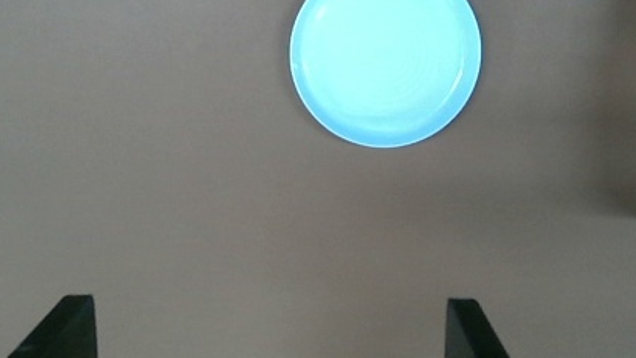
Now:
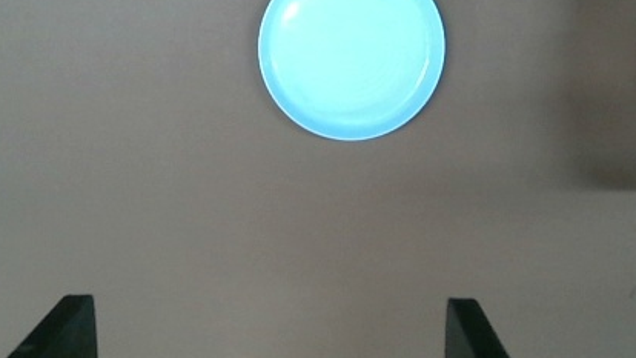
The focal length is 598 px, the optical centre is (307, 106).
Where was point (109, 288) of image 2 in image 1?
[114, 279]
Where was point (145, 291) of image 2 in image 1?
[152, 284]
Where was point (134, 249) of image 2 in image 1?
[145, 241]
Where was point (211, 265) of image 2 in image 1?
[222, 262]
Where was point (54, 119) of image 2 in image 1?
[73, 102]
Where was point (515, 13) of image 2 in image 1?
[553, 30]
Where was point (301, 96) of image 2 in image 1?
[330, 98]
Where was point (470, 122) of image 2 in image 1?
[499, 137]
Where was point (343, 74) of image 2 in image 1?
[374, 79]
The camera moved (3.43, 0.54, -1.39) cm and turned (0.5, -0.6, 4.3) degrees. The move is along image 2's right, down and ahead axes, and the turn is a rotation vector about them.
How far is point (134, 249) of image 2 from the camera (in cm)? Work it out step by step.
Match in image 1: (145, 241)
Lens distortion: small
Corrected for the turn = (145, 241) rotated by (-0.5, 0.6, -4.3) degrees = (162, 258)
Disparity in x = 162 − 134 = 28 px
Pixels from centre = 162 − 307 = -145 px
Depth = (focal length × move right − pixels from centre × move ahead) / disparity = (598 × 3.43 − (-145) × (-1.39)) / 28 = (2051.14 − 201.55) / 28 = 1849.59 / 28 = 66.1 cm
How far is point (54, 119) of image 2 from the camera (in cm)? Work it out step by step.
Match in image 1: (73, 102)
Lens distortion: small
Corrected for the turn = (73, 102) rotated by (-0.5, 0.6, -4.3) degrees = (81, 124)
Disparity in x = 81 − 54 = 27 px
Pixels from centre = 81 − 307 = -226 px
Depth = (focal length × move right − pixels from centre × move ahead) / disparity = (598 × 3.43 − (-226) × (-1.39)) / 27 = (2051.14 − 314.14) / 27 = 1737 / 27 = 64.3 cm
